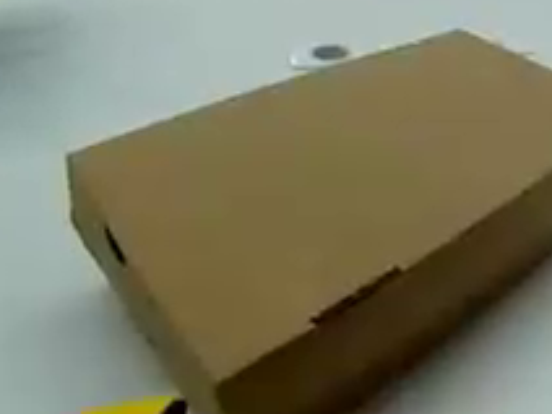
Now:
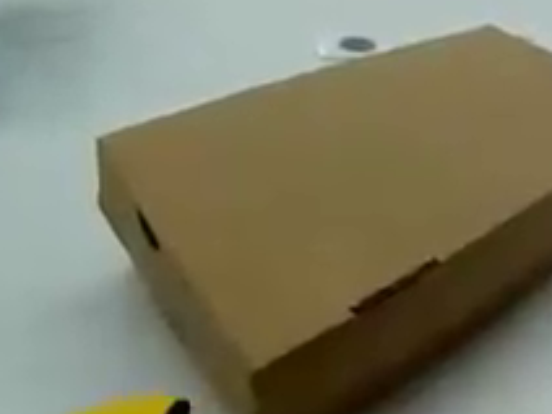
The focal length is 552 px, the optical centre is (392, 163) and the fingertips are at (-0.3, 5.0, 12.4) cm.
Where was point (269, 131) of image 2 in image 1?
[235, 144]
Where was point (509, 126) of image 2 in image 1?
[474, 131]
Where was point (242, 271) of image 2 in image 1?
[208, 284]
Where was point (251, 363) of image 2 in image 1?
[213, 376]
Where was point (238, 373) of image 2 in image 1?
[203, 386]
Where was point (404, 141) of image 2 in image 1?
[369, 150]
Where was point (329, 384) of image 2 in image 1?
[298, 394]
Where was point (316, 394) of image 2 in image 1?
[286, 405]
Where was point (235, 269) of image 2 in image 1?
[201, 281]
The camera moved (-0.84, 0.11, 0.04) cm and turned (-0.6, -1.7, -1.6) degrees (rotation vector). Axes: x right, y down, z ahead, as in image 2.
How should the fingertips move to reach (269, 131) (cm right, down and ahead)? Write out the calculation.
Match in image 1: (235, 144)
Lens distortion: too large to triangulate
Estimated depth ~ 26.2 cm
Right of the camera = (x - centre x) * depth / focal length = (269 - 392) * 26.2 / 552 = -5.8 cm
Down from the camera = (y - centre y) * depth / focal length = (131 - 163) * 26.2 / 552 = -1.5 cm
Offset = (right, down, depth) - fingertips = (-5.8, -1.5, 26.2) - (-0.3, 5.0, 12.4) = (-5.5, -6.5, 13.8) cm
Between the fingers? no
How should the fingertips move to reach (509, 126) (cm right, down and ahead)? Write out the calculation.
Match in image 1: (474, 131)
Lens distortion: too large to triangulate
Estimated depth ~ 28.8 cm
Right of the camera = (x - centre x) * depth / focal length = (509 - 392) * 28.8 / 552 = 6.1 cm
Down from the camera = (y - centre y) * depth / focal length = (126 - 163) * 28.8 / 552 = -1.9 cm
Offset = (right, down, depth) - fingertips = (6.1, -1.9, 28.8) - (-0.3, 5.0, 12.4) = (6.4, -6.9, 16.4) cm
Between the fingers? no
